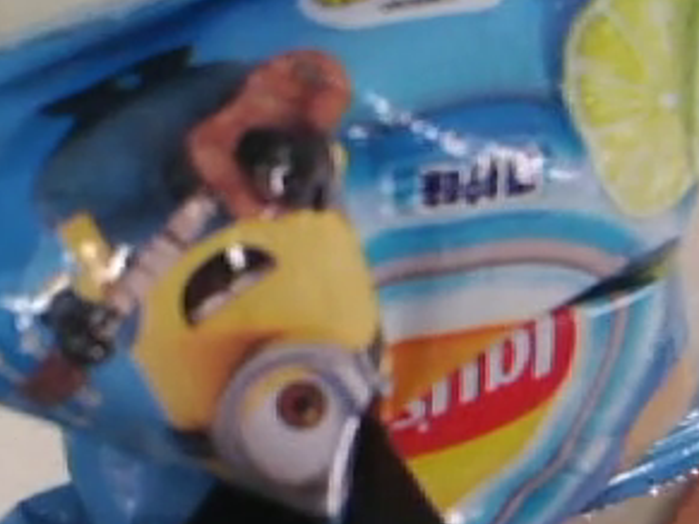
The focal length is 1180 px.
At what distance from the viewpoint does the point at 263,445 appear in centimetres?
10.3

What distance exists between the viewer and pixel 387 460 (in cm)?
10.5

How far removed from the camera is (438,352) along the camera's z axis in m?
0.119

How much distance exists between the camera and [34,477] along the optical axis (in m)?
0.322

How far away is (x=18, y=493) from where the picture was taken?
32.1 cm

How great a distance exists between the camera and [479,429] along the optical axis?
0.125 metres

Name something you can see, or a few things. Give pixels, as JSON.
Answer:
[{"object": "blue snack bag", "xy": [239, 203]}]

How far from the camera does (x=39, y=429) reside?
12.75 inches
